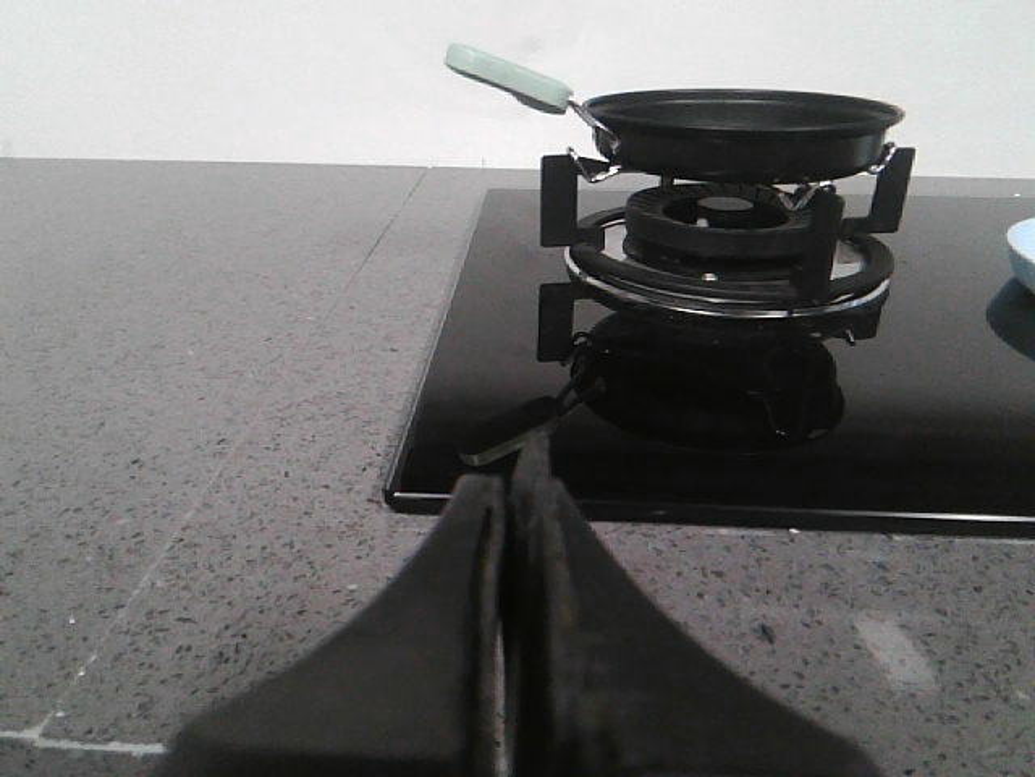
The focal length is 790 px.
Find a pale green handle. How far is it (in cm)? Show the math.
Position in the image: (537, 89)
Opposite edges: (447, 55), (568, 102)
Apparent size = √((568 - 447)² + (102 - 55)²) = 130 px
Physical size ≈ 6.1 cm
Depth = focal length × physical size / apparent size = 790 × 6.1 / 130 = 37.1 cm
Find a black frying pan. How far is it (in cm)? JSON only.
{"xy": [749, 136], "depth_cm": 35.7}
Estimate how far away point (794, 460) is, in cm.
27.2
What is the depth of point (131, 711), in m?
0.182
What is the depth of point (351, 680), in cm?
6.4
